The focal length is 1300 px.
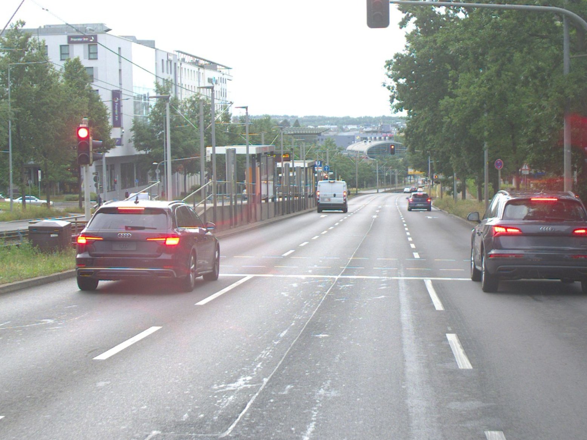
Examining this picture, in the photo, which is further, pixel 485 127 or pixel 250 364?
pixel 485 127

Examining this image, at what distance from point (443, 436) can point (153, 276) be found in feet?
36.9

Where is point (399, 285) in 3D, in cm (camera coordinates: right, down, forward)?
(183, 112, 2247)

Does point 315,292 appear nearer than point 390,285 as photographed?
Yes

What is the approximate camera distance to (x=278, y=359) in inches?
482

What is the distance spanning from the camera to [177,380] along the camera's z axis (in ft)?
34.8

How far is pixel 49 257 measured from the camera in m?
25.4

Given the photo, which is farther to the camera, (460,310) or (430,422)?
(460,310)

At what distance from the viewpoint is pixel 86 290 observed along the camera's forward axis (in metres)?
20.5

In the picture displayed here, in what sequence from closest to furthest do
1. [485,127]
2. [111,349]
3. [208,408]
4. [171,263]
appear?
1. [208,408]
2. [111,349]
3. [171,263]
4. [485,127]

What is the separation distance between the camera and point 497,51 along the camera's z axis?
3451 centimetres

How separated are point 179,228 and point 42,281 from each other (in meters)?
2.79

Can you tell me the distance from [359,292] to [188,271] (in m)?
2.93

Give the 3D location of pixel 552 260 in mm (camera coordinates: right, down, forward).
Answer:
(3994, 624, 20128)

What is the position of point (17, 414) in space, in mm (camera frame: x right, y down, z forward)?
(-1895, 1331, 8875)

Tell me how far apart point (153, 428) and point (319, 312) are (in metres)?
8.58

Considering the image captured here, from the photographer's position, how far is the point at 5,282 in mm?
19674

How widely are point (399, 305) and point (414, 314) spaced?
1428 mm

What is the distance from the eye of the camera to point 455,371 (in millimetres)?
11593

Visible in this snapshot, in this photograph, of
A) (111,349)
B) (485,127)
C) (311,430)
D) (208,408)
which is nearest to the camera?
(311,430)

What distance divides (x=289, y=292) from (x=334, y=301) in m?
1.68

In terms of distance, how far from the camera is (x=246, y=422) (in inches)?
345

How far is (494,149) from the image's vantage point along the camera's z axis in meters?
67.7
